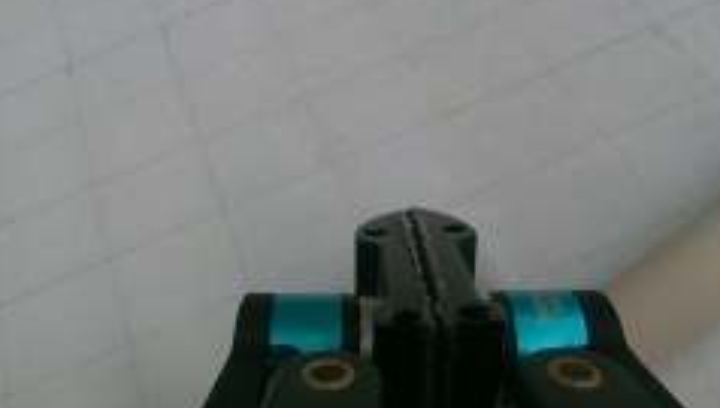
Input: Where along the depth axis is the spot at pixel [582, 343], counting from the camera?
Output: 7.4 cm
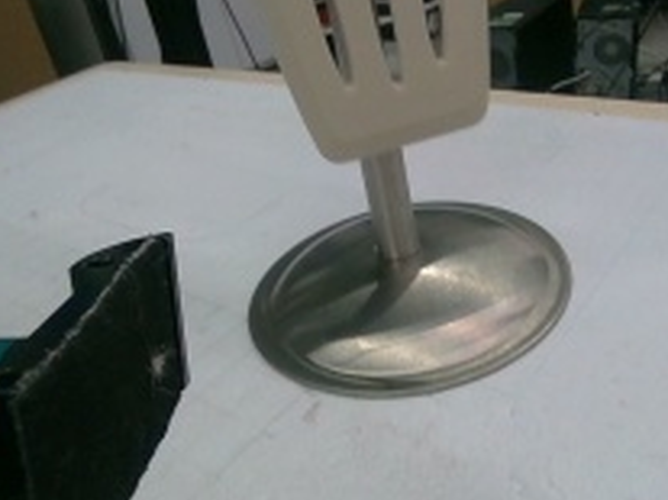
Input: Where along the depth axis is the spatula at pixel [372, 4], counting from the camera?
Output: 25.3 cm
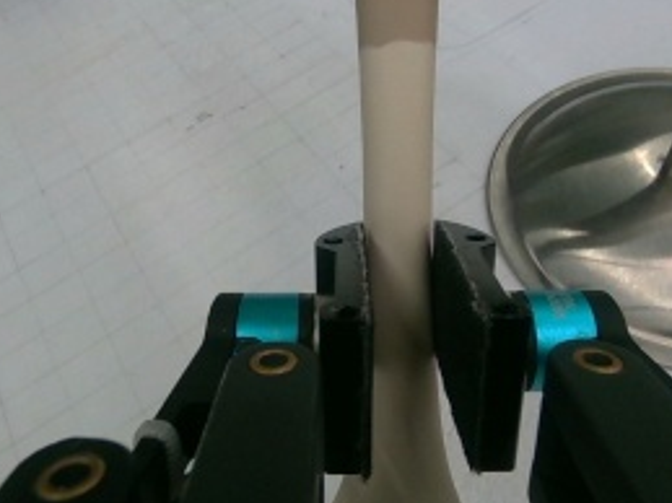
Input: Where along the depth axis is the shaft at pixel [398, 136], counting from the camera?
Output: 9.3 cm
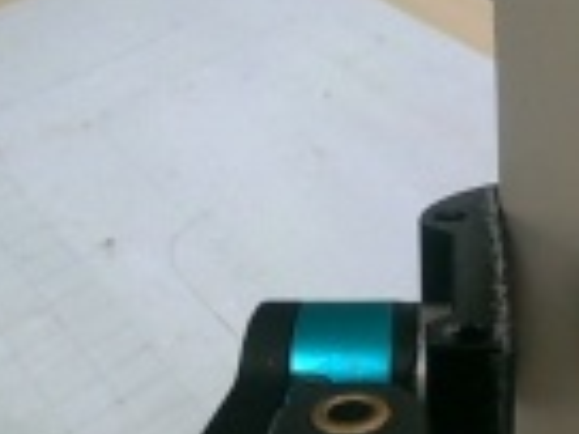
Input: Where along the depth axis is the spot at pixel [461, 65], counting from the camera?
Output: 55.8 cm
